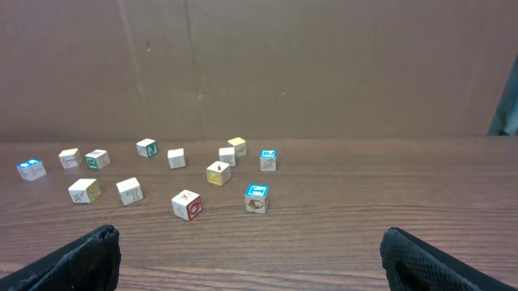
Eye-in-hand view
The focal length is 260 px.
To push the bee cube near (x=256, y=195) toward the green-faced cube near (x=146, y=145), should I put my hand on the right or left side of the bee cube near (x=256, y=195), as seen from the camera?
Right
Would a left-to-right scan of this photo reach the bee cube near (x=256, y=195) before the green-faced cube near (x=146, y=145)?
No
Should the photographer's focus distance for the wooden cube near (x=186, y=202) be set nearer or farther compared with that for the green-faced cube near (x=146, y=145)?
Nearer
